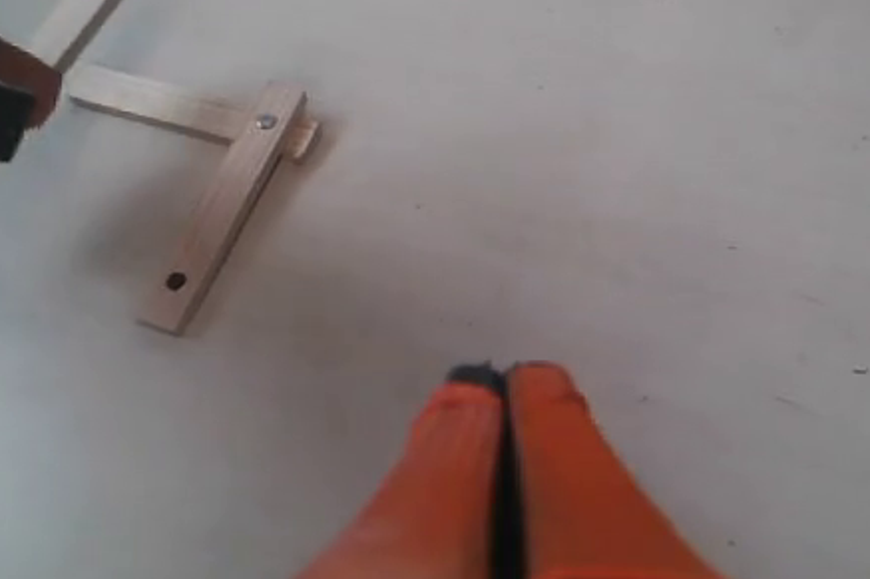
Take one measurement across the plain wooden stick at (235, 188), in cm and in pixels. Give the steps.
Real size ≈ 11.0 cm
Edges: (159, 327), (293, 85)
Apparent size = sqrt((293 - 159)^2 + (327 - 85)^2) = 277 px
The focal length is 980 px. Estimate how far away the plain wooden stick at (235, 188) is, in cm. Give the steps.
Depth = focal length * real size / apparent size = 980 * 11.0 / 277 = 38.9 cm
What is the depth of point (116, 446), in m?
0.335
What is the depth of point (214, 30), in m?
0.445
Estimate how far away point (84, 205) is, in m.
0.392
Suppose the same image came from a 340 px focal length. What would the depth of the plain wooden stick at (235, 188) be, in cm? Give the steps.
Depth = focal length * real size / apparent size = 340 * 11.0 / 277 = 13.5 cm
